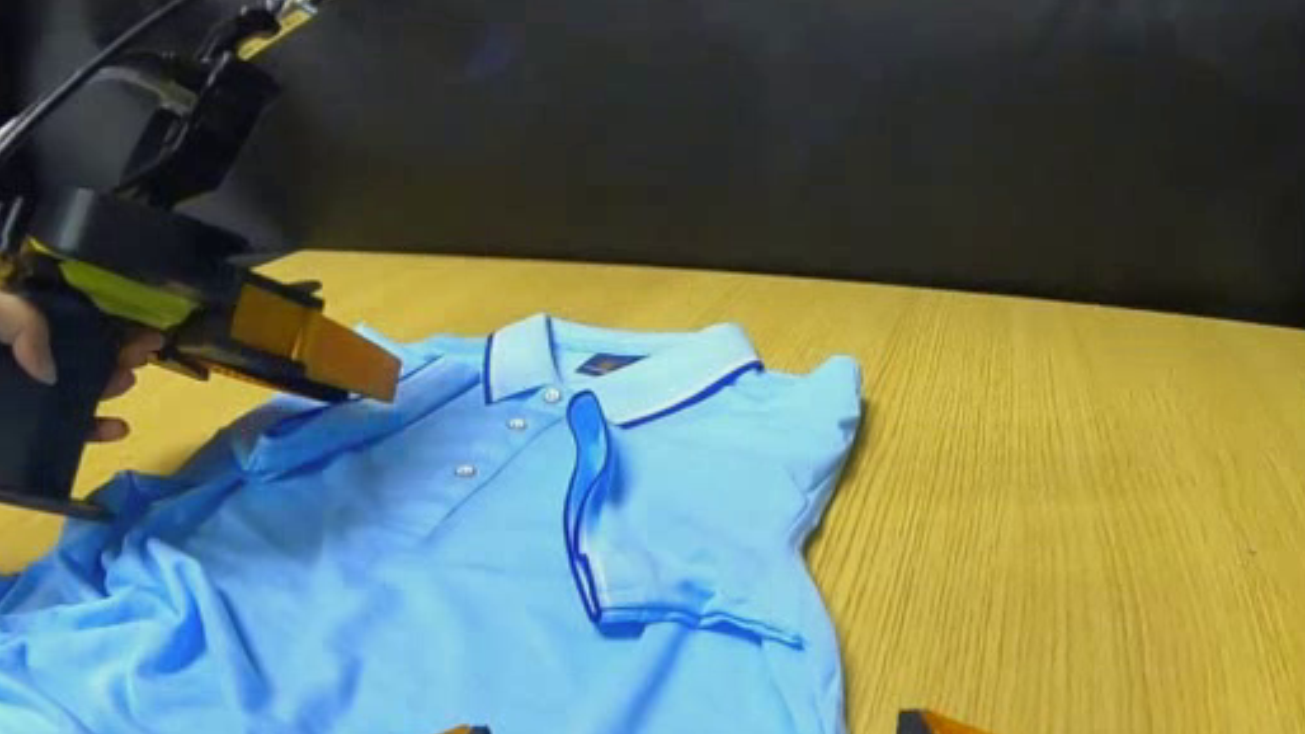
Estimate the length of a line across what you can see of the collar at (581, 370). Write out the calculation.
True size ≈ 14.7 cm
Edges: (486, 366), (735, 377)
Size in the image = √((735 − 486)² + (377 − 366)²) = 249 px
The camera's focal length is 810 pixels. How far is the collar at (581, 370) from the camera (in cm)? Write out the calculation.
Depth = focal length × true size ÷ size in the image = 810 × 14.7 ÷ 249 = 47.8 cm
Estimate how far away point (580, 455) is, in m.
0.360
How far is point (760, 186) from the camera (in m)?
0.647
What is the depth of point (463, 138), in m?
0.693
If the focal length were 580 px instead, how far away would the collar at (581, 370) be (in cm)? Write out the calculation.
Depth = focal length × true size ÷ size in the image = 580 × 14.7 ÷ 249 = 34.2 cm
